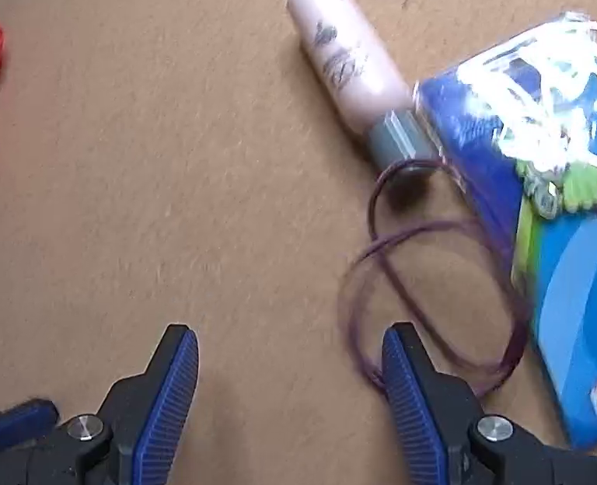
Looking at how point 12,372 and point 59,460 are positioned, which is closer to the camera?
point 59,460

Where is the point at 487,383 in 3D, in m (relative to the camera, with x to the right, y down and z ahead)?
(0.050, 0.038, 0.117)

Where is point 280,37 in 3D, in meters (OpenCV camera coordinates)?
(-0.006, -0.073, 0.161)

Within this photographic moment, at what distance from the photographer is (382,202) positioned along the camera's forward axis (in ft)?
0.449

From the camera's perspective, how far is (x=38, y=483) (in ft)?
0.215

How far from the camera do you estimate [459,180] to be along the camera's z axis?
12.2 cm

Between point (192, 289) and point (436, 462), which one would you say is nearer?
point (436, 462)

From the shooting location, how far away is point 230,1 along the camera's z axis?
174 millimetres

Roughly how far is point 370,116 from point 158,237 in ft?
0.285

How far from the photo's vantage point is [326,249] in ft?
0.462

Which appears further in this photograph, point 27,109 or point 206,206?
point 27,109

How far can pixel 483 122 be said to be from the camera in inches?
4.76

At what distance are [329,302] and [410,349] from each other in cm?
3.6

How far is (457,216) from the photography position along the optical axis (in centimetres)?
12.7

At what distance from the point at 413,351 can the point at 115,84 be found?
0.166 meters

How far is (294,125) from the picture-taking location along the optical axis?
0.499 ft

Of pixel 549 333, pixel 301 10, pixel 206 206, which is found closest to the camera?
pixel 549 333

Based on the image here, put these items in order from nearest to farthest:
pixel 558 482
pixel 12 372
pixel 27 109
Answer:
pixel 558 482 → pixel 12 372 → pixel 27 109

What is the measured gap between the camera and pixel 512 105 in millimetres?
118

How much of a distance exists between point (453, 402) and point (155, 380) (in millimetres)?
64

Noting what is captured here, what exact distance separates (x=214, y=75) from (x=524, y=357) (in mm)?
141

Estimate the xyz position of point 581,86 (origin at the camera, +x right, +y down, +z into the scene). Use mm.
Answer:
(78, -41, 110)

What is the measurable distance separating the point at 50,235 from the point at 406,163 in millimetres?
156
